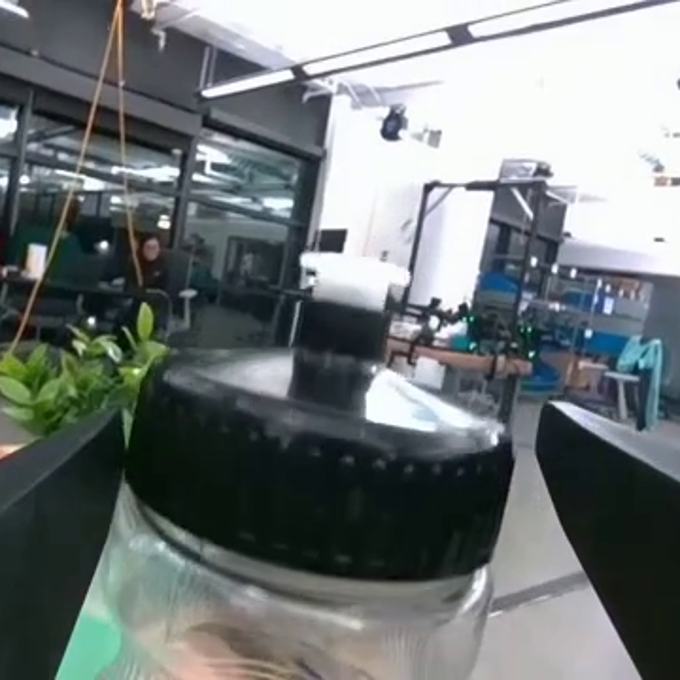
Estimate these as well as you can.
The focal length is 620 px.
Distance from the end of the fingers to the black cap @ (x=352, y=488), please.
1.8 cm.
